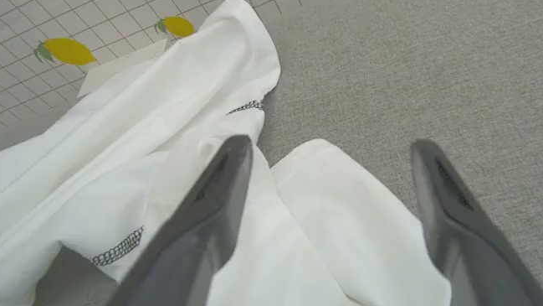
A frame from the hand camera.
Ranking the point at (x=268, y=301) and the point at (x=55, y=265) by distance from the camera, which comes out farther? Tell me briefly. That's the point at (x=55, y=265).
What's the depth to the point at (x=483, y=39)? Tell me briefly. That's 247 mm.
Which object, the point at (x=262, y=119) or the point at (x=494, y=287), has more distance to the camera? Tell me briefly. That would be the point at (x=262, y=119).
